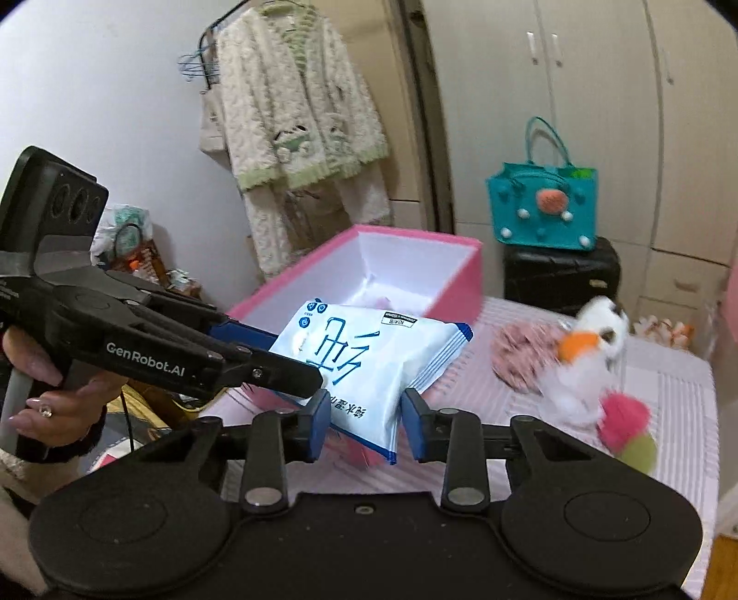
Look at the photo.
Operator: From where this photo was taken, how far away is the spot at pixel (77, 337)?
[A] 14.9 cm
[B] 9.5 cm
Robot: B
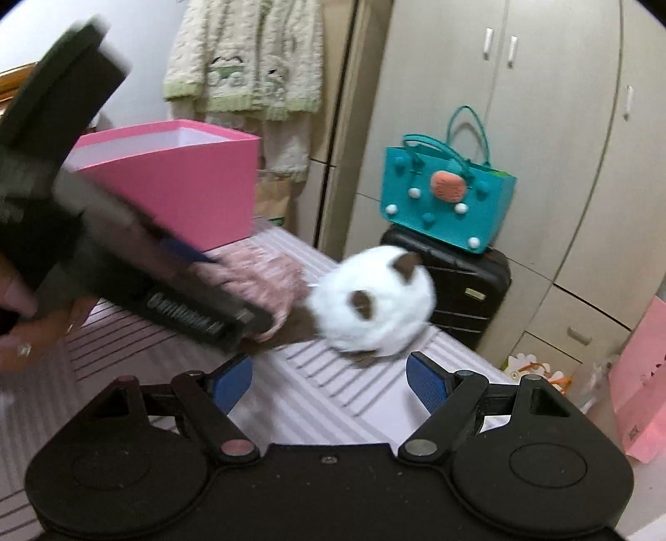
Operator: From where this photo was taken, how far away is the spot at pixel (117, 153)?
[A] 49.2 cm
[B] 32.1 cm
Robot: B
